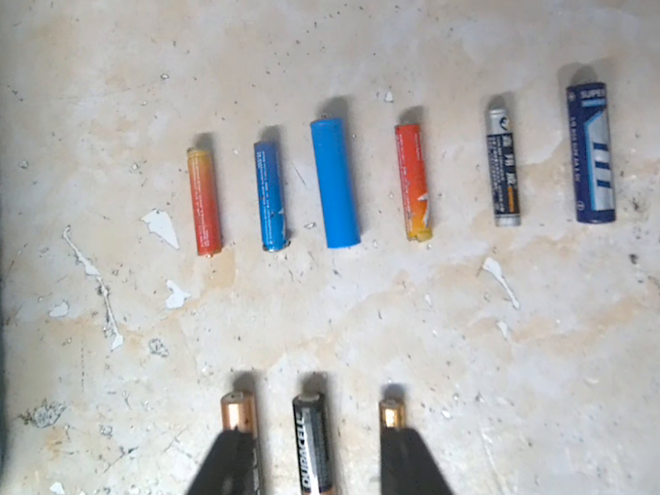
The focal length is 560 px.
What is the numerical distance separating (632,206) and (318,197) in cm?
11.8

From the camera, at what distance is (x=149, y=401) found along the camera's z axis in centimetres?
26.0

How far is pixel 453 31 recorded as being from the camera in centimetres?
21.9

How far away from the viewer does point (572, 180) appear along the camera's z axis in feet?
0.724

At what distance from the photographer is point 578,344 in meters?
0.229

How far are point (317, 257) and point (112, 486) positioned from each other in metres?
0.137

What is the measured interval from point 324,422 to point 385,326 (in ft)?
0.143

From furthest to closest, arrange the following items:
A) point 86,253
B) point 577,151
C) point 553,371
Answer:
1. point 86,253
2. point 553,371
3. point 577,151

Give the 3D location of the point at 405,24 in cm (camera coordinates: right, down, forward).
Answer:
(3.1, -8.5, 22.1)

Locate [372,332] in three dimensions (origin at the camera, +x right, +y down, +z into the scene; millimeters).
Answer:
(17, 30, 240)

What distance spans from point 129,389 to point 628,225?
21.7cm

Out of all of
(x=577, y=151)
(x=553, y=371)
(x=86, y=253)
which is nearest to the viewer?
(x=577, y=151)

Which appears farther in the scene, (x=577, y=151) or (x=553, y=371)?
(x=553, y=371)

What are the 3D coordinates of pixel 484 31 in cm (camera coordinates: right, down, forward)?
(6.1, -8.1, 21.7)

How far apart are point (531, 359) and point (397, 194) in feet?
0.253

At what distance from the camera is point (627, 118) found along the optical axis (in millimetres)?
214

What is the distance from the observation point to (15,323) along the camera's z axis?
10.47 inches

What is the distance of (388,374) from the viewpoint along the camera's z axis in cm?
24.1

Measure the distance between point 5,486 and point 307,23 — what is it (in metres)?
0.247

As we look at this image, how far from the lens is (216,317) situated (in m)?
0.250

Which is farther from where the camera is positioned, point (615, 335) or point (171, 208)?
point (171, 208)

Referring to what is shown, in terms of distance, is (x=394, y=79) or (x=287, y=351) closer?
(x=394, y=79)

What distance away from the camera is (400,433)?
0.321ft
